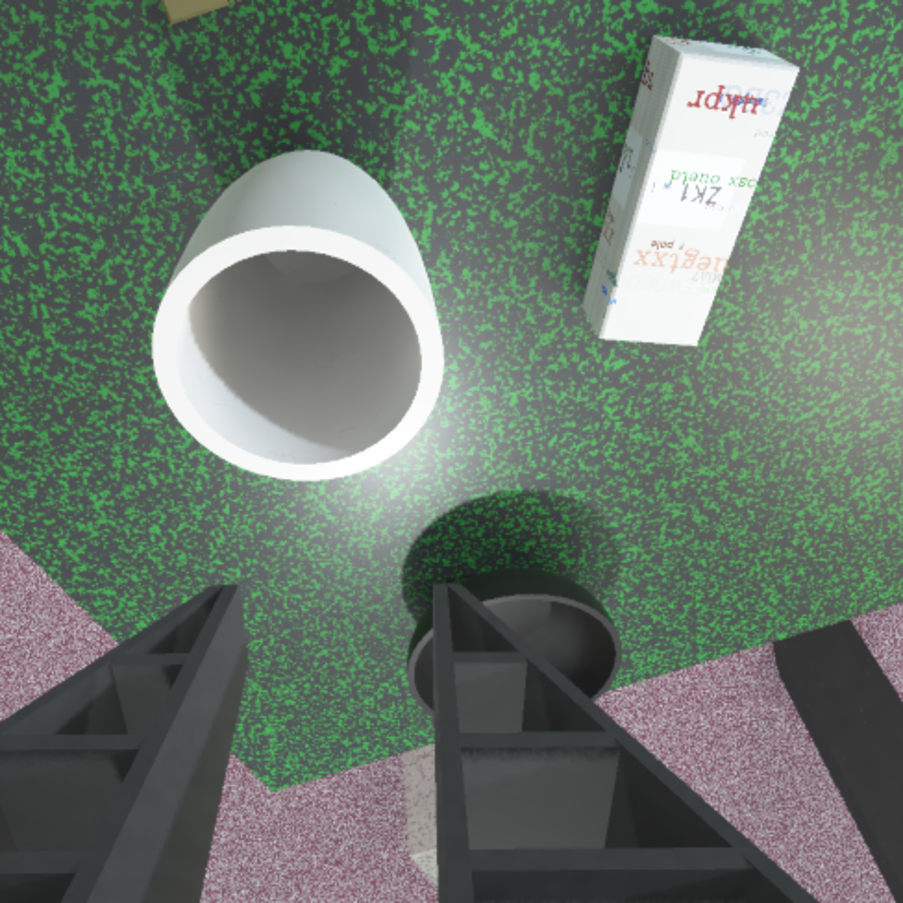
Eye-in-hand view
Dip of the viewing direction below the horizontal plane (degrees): 53
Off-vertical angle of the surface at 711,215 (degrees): 90
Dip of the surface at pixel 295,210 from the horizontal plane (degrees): 89
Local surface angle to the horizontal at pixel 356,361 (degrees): 85
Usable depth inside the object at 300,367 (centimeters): 7.5
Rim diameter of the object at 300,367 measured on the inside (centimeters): 4.9
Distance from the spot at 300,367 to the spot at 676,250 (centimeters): 10.5
